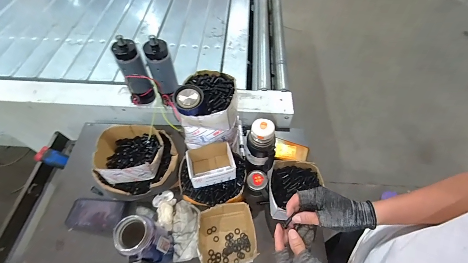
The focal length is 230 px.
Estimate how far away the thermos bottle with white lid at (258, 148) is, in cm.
61.6
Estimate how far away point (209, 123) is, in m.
0.571
